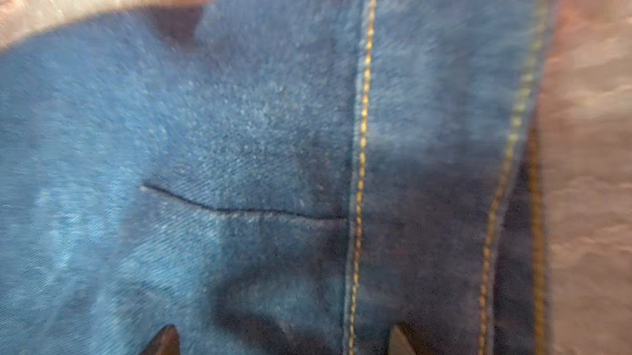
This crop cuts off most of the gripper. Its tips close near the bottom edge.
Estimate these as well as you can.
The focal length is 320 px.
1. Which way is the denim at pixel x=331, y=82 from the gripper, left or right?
Right
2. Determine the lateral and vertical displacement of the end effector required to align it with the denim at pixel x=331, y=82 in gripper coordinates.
Right by 2cm; up by 6cm
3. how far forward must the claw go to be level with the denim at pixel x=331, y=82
5cm
